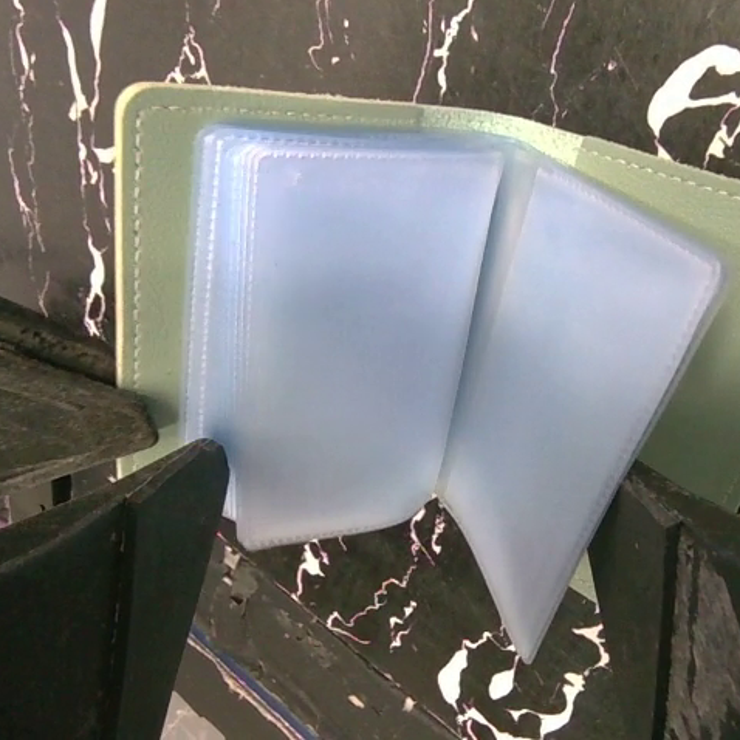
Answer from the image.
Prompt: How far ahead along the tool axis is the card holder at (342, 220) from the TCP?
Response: Estimated 1.7 centimetres.

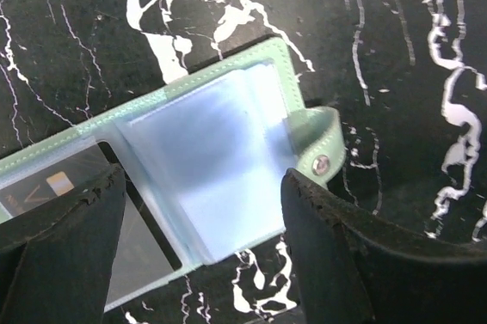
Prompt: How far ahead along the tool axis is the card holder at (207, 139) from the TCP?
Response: Estimated 2.4 centimetres.

